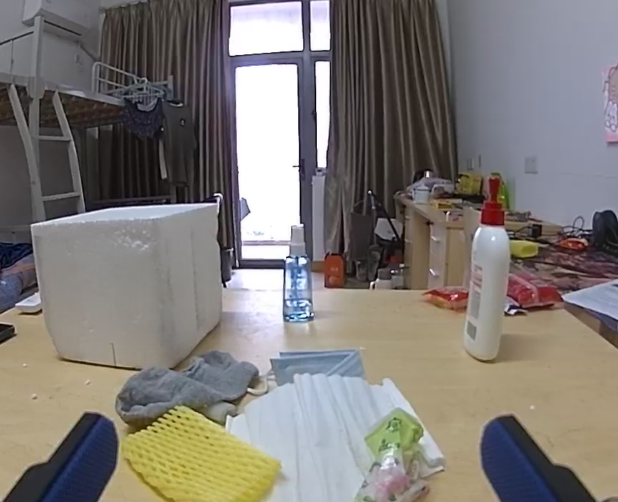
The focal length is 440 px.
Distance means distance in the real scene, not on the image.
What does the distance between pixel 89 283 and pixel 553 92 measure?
2034 millimetres

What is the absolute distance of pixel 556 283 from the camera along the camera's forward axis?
2.489ft

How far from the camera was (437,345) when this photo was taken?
498mm

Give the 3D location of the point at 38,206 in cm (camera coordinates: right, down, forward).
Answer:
(-123.2, -23.1, 173.4)

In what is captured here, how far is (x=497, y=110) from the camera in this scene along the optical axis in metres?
2.53

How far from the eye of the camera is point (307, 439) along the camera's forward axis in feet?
0.92

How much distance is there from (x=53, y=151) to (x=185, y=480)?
384.2 centimetres

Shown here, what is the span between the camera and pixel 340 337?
0.53 meters

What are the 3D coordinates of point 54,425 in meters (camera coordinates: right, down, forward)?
(-0.222, 0.147, 0.312)

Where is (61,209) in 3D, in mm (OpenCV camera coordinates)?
(-2087, -389, 3299)

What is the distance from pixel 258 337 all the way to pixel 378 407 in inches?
8.93

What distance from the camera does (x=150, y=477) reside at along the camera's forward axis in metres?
0.25

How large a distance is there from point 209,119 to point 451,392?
3.80 meters

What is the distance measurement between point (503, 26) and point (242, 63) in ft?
8.09

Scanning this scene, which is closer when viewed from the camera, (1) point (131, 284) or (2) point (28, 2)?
(1) point (131, 284)

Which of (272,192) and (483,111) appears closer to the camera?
(483,111)

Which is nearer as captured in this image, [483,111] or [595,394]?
[595,394]

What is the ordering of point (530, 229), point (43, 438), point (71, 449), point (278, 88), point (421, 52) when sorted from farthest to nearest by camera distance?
1. point (278, 88)
2. point (421, 52)
3. point (530, 229)
4. point (43, 438)
5. point (71, 449)

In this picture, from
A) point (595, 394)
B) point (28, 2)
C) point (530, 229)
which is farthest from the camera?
point (28, 2)

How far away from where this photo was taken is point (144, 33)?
12.077 feet

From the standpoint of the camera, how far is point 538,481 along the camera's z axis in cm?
7.3

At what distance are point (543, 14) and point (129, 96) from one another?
8.738ft

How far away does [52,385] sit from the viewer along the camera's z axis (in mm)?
383
